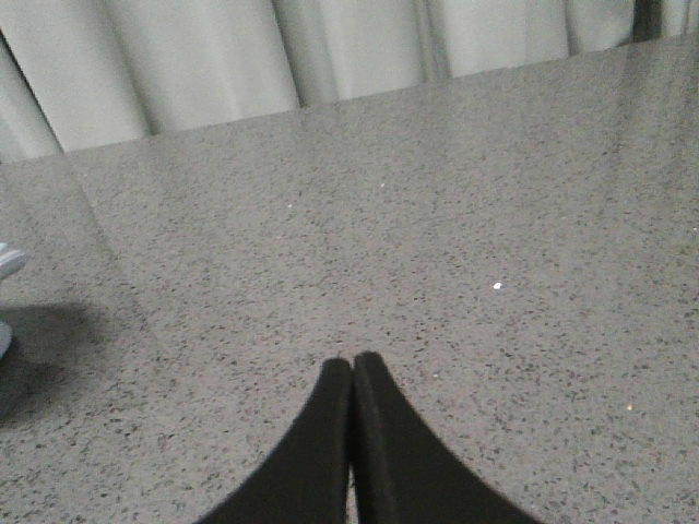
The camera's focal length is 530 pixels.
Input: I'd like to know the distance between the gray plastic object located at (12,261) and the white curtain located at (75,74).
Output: 33.5cm
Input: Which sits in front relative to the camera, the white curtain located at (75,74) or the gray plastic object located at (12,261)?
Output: the gray plastic object
